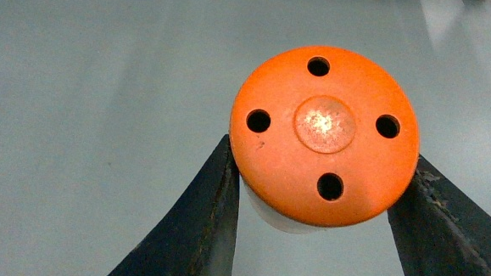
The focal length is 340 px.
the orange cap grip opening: 42 millimetres
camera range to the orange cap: 74 millimetres
